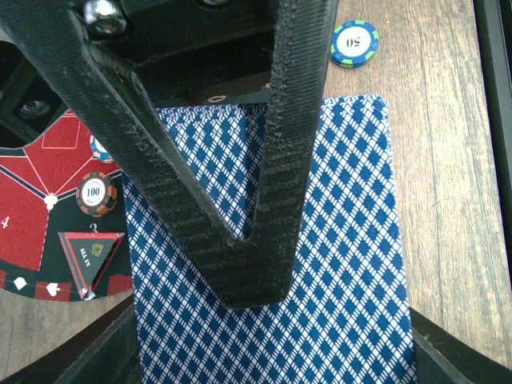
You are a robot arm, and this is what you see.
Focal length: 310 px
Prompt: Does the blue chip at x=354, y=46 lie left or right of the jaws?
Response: right

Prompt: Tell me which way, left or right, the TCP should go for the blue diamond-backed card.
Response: right

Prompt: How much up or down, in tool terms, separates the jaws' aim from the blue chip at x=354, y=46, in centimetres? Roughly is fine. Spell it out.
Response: up: seven centimetres

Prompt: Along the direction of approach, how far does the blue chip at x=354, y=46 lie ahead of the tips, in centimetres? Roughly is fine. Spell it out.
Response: twenty-two centimetres

